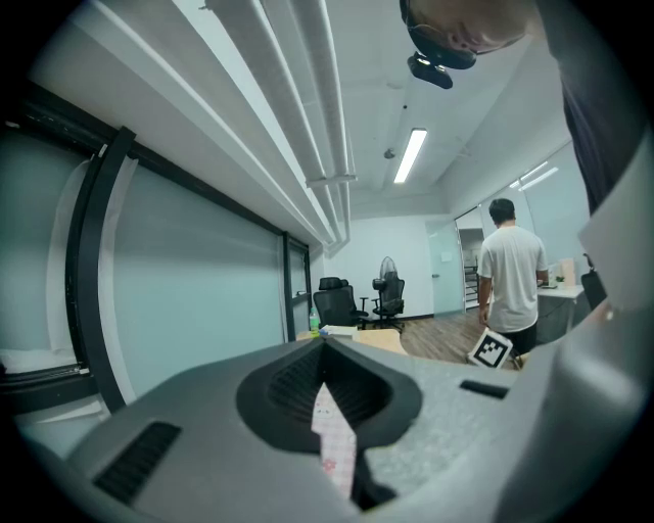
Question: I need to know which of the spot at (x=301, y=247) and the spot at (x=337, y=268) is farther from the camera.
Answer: The spot at (x=337, y=268)

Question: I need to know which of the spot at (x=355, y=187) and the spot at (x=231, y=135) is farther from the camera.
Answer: The spot at (x=355, y=187)

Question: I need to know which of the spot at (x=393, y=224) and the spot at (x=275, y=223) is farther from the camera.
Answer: The spot at (x=393, y=224)

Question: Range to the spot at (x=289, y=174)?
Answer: Approx. 1.1 metres

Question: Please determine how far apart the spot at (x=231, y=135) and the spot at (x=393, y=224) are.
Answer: Approx. 3.5 metres

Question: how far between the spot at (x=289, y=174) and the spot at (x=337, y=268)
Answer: Approx. 2.6 metres

